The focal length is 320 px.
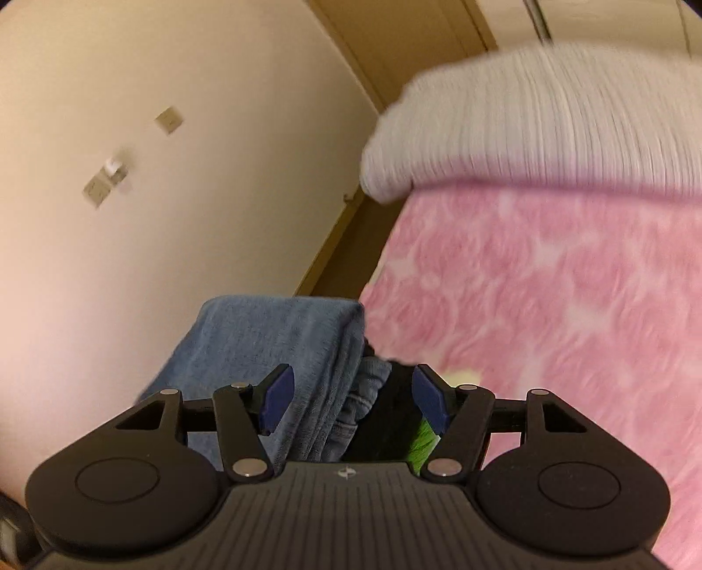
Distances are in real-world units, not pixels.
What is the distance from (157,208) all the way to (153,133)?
0.264m

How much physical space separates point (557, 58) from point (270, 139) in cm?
109.7

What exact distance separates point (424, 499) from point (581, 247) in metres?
0.507

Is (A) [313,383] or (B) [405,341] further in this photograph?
(B) [405,341]

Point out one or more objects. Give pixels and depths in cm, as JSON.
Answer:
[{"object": "pink fluffy blanket", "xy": [549, 307], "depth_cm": 38.8}]

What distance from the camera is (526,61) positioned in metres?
0.526

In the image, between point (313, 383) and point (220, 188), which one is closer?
point (313, 383)

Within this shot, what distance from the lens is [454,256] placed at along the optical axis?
52.1 cm

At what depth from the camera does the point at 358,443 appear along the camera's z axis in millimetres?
200

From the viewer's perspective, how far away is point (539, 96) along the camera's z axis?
1.535 feet

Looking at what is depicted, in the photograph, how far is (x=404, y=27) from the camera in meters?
1.238

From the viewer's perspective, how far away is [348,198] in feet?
5.425

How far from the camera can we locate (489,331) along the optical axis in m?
0.416

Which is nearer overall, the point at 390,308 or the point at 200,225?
the point at 390,308

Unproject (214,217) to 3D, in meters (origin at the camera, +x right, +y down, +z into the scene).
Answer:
(-0.483, -0.277, 1.088)

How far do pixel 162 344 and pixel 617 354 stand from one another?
3.884ft

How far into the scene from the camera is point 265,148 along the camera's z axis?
3.984 feet

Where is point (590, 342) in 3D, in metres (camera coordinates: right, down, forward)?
(0.307, 0.060, 0.329)
